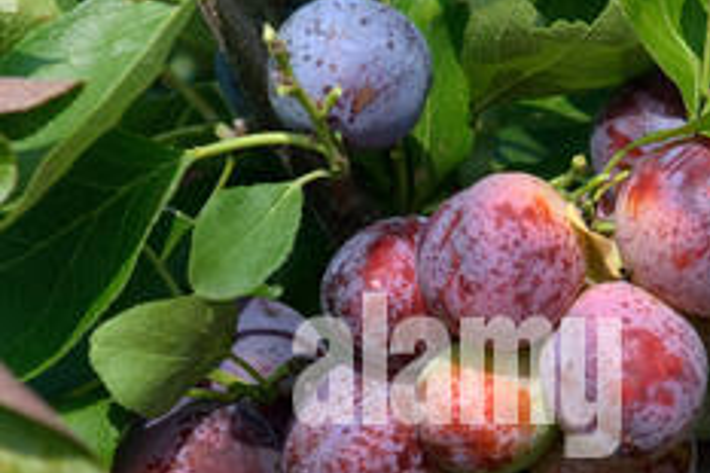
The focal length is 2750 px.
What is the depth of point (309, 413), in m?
0.609
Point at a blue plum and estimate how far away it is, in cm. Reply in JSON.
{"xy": [358, 68], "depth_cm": 59.2}
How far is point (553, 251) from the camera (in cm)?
59.4
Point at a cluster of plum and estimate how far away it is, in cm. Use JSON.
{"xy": [464, 431], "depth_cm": 59.8}
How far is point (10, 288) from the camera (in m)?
0.588
